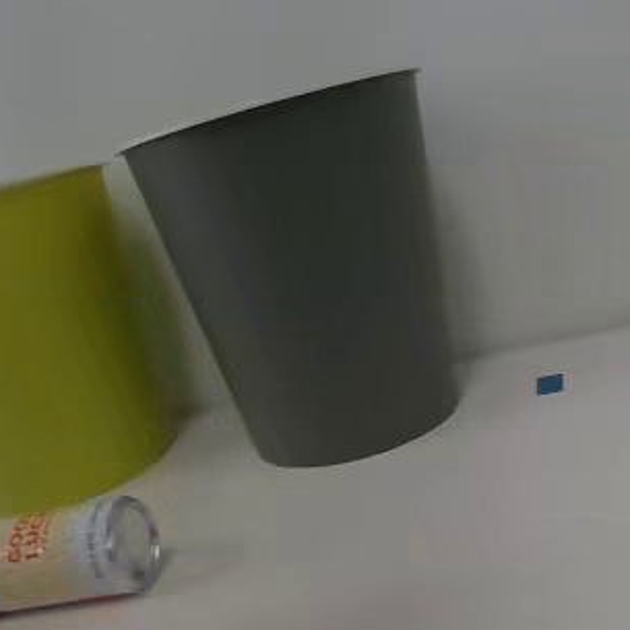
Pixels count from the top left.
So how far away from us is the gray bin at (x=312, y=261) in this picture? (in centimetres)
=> 49.2
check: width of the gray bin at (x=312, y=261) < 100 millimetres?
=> no
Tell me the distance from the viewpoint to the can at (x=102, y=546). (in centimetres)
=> 41.8
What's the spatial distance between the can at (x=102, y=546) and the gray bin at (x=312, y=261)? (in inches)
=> 8.1
